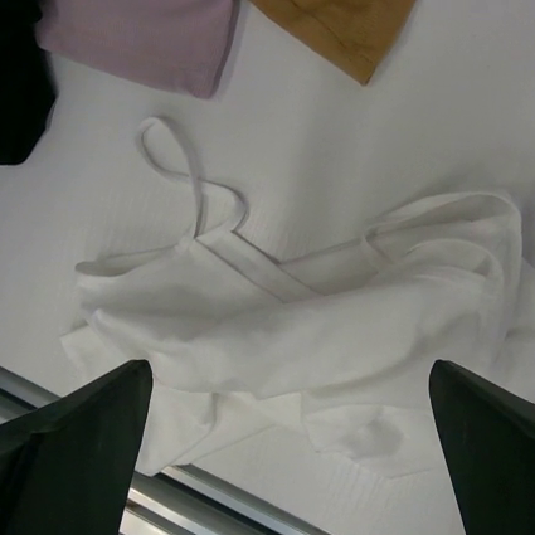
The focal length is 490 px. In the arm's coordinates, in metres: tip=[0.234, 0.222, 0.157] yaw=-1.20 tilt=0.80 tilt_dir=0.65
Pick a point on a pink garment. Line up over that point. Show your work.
Pink garment: pixel (168, 44)
Going straight down, the gripper lands at: (349, 322)
Gap right in the image ≈ -0.111 m
Gap up in the image ≈ 0.157 m
Image right, in the arm's axes = (cos(yaw), sin(yaw)) = (cos(-1.20), sin(-1.20)) = (0.362, -0.932)
Image up, in the arm's axes = (-sin(yaw), cos(yaw)) = (0.932, 0.362)
Move = gap right × image right + gap up × image up = -0.111 × (0.362, -0.932) + 0.157 × (0.932, 0.362) = (0.106, 0.160) m
Target = tip + move = (0.234, 0.222) + (0.106, 0.160) = (0.340, 0.382) m
Distance to move = √(0.106² + 0.160²) = 0.192 m
Lined up already (within 0.02 m)? 0.192 ≥ 0.02, so no
